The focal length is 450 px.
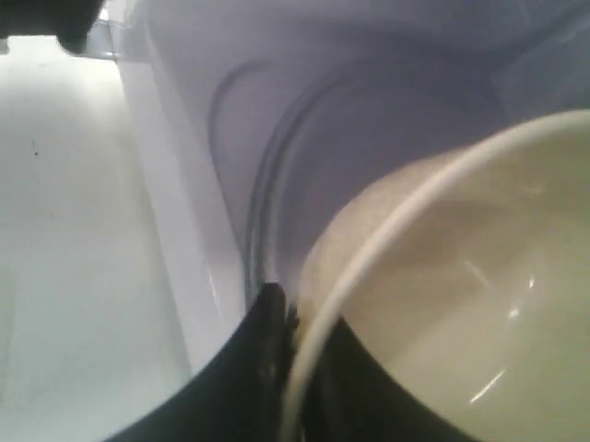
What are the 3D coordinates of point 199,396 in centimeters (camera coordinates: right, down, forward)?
(-1.4, 2.9, 6.9)

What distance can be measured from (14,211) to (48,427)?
82 millimetres

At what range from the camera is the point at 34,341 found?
167 millimetres

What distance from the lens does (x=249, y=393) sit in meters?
0.070

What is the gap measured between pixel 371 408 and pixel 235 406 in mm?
20

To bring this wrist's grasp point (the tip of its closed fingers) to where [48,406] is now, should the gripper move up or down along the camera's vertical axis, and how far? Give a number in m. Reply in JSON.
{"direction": "down", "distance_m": 0.040}

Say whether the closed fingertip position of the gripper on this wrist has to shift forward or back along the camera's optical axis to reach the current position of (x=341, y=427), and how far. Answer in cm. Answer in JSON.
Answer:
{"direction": "back", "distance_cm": 5.8}

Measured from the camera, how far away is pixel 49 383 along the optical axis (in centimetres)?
16.5

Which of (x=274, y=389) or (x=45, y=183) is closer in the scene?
(x=274, y=389)

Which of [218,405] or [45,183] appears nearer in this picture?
[218,405]

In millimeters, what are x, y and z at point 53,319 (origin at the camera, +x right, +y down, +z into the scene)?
(-91, 44, 174)

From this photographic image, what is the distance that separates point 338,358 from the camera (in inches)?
3.25

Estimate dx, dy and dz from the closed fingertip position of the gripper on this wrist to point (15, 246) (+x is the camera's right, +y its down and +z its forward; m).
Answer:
(-0.107, -0.015, 0.057)

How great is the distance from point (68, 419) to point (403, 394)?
0.142 metres

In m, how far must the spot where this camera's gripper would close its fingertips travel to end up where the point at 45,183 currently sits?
0.133

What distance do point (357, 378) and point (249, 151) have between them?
175mm

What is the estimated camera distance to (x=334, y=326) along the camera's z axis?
0.095 metres

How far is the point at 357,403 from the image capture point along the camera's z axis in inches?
2.71

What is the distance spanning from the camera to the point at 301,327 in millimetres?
96

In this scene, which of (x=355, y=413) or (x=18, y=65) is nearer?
(x=355, y=413)

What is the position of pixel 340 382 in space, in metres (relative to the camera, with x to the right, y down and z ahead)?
(0.008, 0.030, 0.075)

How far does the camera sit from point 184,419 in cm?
6.2

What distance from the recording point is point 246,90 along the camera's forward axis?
0.247 meters

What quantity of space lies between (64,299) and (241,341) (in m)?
0.121

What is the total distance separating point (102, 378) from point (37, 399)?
22 millimetres
